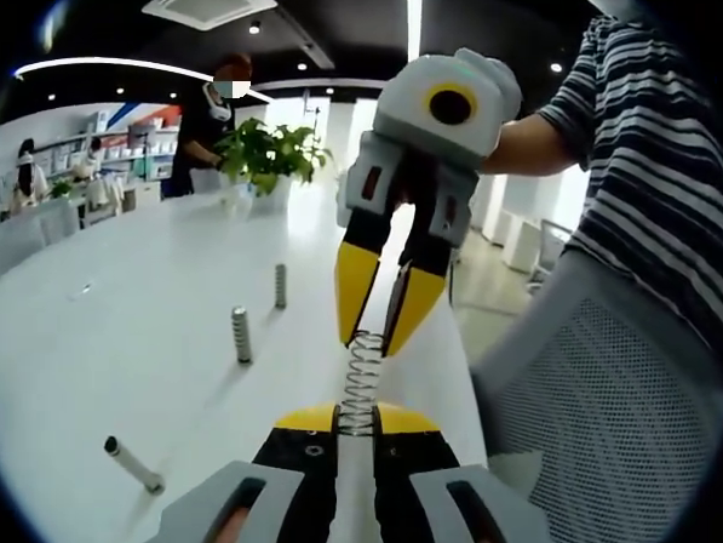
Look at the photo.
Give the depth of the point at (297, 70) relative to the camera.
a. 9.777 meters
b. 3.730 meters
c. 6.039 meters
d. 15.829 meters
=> b
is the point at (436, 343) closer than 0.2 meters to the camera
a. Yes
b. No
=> b
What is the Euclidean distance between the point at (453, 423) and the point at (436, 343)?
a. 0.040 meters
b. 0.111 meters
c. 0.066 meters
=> b
